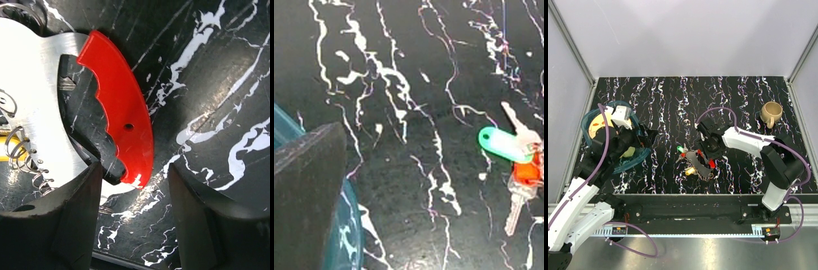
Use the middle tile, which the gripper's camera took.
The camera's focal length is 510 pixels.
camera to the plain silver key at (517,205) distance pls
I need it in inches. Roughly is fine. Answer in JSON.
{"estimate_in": 16}
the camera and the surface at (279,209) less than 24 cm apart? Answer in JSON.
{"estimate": true}
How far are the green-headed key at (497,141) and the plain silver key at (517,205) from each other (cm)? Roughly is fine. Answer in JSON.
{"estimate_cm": 5}
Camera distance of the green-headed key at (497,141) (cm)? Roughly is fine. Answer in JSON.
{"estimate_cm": 42}
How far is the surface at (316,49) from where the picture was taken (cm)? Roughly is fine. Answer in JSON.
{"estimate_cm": 42}
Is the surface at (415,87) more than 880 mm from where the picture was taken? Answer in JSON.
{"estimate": false}
